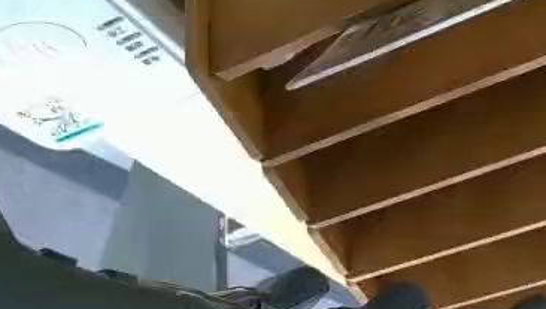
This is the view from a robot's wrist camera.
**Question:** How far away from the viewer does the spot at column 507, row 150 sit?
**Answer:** roughly 16.8 cm

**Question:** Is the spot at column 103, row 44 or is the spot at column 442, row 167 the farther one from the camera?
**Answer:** the spot at column 103, row 44

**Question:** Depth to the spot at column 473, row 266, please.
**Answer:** roughly 21.0 cm

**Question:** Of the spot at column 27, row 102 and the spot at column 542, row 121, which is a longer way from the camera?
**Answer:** the spot at column 27, row 102

